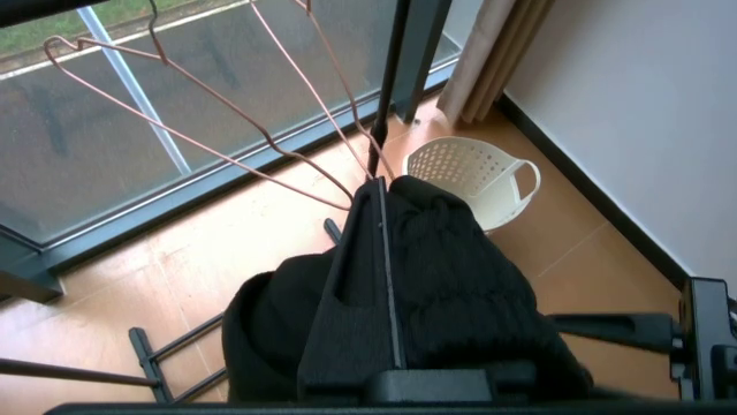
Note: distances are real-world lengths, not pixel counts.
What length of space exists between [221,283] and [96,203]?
479mm

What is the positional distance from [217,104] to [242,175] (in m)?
0.309

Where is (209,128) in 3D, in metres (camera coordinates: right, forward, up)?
(-0.517, 1.252, 0.254)

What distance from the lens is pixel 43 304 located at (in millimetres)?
1199

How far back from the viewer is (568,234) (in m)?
1.537

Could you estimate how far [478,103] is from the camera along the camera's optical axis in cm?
158.0

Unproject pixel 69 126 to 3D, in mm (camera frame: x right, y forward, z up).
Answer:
(-761, 964, 202)

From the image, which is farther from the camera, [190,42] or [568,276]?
[568,276]

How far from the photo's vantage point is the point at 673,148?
1.257 meters

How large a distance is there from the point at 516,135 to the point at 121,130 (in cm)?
155.7

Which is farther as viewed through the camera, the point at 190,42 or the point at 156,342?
the point at 156,342

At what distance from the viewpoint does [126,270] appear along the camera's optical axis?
1.272 metres

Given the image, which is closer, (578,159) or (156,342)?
(156,342)

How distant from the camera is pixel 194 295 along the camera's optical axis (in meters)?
1.260

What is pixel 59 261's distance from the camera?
1.207m

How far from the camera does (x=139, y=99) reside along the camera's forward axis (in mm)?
1022

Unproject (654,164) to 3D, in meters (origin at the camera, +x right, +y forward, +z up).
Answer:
(1.043, 1.333, 0.144)

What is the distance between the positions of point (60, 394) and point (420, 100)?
67.19 inches

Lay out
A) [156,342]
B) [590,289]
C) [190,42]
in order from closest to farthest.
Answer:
[190,42]
[156,342]
[590,289]

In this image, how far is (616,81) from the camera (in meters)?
1.305

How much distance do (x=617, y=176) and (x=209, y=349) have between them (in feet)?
5.338

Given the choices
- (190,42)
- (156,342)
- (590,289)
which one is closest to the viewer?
(190,42)

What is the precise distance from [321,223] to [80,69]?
0.845m
